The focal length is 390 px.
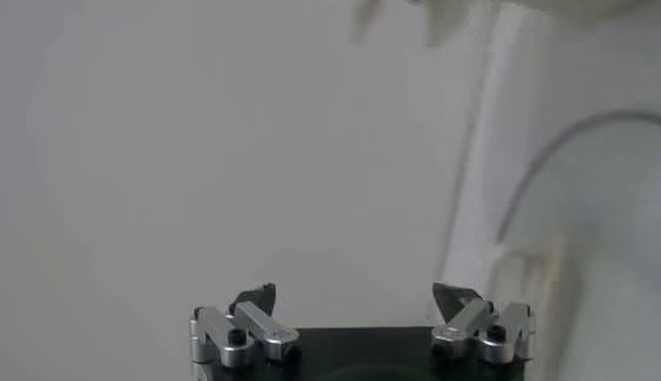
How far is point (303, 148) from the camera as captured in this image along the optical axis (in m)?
0.612

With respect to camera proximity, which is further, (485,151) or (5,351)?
(5,351)

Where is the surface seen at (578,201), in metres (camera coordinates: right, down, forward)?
(0.190, 0.009, 0.295)

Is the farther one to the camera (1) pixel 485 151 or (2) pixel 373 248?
(2) pixel 373 248

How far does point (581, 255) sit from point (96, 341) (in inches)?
28.81

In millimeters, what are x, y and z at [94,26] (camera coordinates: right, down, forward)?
(-363, -251, 604)

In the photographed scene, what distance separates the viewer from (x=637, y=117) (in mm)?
249

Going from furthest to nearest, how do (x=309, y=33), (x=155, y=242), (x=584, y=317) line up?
(x=155, y=242) > (x=309, y=33) > (x=584, y=317)

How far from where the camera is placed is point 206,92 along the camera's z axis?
1.994 ft

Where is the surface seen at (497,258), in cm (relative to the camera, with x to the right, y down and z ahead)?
(11.5, 4.7, 26.7)

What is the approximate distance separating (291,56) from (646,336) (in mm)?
531

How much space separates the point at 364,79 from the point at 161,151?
1.112 ft

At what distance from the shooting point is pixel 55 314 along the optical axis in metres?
0.660

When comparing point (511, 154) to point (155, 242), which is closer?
point (511, 154)

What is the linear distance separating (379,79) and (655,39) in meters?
0.377

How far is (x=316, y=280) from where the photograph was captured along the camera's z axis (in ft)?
2.092

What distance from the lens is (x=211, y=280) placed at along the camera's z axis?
64.5 cm

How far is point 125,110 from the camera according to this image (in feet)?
2.025

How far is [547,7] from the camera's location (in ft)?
0.933

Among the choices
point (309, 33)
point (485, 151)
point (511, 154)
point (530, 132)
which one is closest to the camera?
point (530, 132)

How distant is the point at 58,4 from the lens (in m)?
0.602

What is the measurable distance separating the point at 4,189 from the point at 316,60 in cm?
55.3

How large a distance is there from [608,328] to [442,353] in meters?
0.162
